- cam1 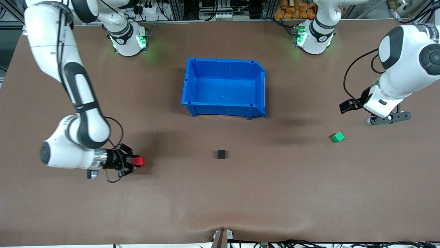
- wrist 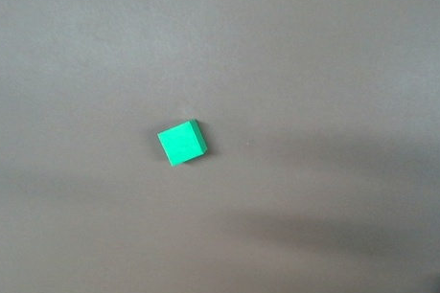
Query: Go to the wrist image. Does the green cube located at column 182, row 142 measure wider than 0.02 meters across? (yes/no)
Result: Yes.
